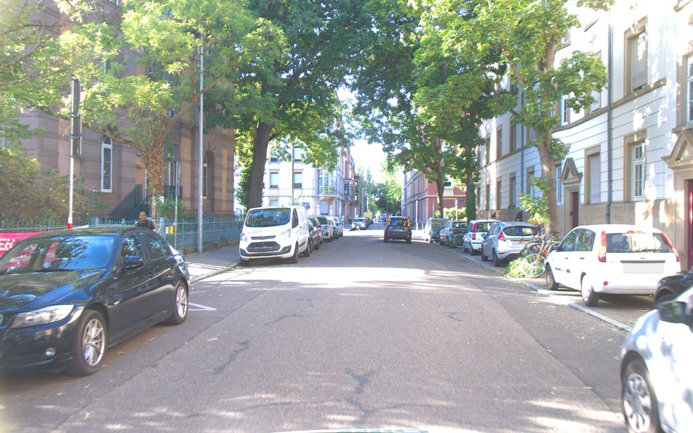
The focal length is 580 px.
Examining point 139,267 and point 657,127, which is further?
point 657,127

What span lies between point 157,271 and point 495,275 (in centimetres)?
1119

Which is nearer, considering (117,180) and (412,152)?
(117,180)

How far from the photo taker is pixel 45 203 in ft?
39.9

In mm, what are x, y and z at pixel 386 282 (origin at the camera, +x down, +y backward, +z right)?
(1531, -13510, 796)

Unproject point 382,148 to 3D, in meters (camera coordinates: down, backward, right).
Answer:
(-5.01, -47.70, 2.50)

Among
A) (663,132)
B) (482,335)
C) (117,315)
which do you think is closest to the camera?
(117,315)

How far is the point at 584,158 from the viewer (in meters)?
22.0

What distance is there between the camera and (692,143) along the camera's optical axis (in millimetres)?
14002

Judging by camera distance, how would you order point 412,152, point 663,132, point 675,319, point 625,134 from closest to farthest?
point 675,319
point 663,132
point 625,134
point 412,152

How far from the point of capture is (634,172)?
1819 centimetres

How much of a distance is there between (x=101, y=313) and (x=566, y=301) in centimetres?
884

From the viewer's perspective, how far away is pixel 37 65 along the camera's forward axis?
12.0 m

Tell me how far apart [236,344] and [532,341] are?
12.1ft

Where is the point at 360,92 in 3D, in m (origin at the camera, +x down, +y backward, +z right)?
(-5.68, -28.95, 0.39)

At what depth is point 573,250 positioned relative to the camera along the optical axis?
12.0 meters

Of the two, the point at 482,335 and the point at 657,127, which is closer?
the point at 482,335

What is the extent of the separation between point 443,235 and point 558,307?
24.9 m

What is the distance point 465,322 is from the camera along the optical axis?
855 centimetres

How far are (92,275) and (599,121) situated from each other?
18586 millimetres

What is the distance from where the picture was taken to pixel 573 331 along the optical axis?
827 cm

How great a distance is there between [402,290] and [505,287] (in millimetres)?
2838

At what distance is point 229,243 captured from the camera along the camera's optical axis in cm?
2786
